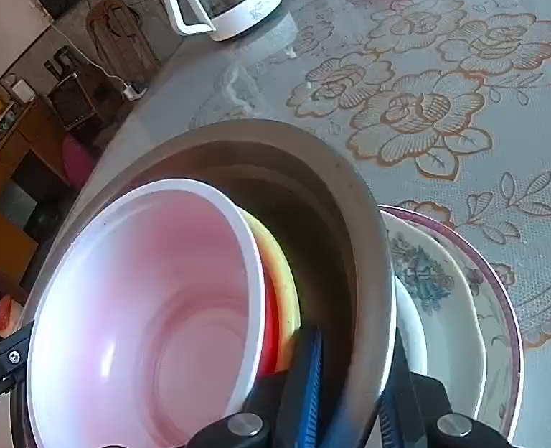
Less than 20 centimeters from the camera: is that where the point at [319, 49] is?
nope
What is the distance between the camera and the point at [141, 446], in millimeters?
153 millimeters from the camera.
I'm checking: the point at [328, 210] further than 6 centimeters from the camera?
yep
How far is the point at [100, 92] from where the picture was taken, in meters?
I'd say 2.453 meters.
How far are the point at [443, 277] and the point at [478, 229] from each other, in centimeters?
Approximately 6.7 centimeters.
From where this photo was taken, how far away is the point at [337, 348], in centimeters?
Around 11.1 centimeters.
